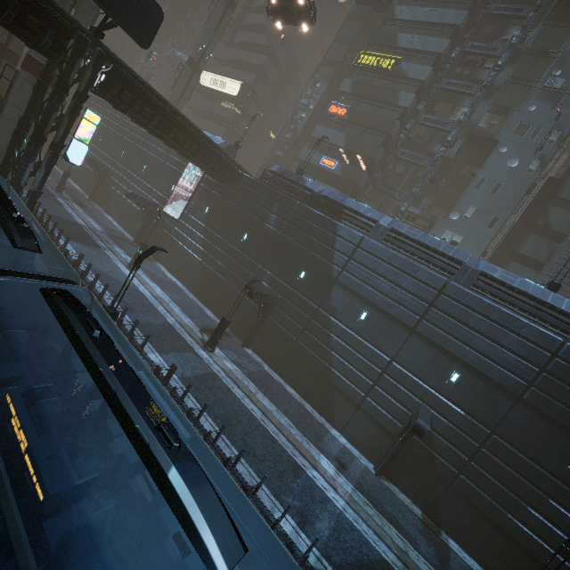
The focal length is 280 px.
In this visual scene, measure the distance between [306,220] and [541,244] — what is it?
892 inches

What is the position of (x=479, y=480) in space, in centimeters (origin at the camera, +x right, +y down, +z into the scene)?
(1025, 1030, 1502)

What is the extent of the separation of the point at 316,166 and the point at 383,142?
7620 millimetres

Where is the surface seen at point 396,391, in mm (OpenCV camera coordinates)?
(6839, 6512, 17438)

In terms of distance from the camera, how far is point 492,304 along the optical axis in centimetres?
1594

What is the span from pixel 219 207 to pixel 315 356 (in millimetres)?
16301

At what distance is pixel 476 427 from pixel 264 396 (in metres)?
11.9

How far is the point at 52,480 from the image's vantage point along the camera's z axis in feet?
12.0

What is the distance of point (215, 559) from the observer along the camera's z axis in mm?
3357

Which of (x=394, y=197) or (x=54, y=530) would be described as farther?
(x=394, y=197)

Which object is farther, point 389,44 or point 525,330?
point 389,44

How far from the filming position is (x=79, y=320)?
5570mm

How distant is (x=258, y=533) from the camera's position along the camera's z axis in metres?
9.13

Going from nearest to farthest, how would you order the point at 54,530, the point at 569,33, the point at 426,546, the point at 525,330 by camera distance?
the point at 54,530 → the point at 426,546 → the point at 525,330 → the point at 569,33

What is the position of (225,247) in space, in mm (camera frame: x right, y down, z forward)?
(-5286, -3378, 25438)

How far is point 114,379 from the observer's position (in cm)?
474

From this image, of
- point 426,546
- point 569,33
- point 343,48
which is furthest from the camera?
point 343,48

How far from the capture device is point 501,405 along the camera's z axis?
15242 millimetres

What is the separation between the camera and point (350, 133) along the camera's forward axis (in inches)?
1286

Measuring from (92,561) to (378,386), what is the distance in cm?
1689

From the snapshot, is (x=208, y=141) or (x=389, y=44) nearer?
(x=208, y=141)

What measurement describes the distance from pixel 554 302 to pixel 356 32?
3901 centimetres

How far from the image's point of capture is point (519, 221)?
2828 centimetres
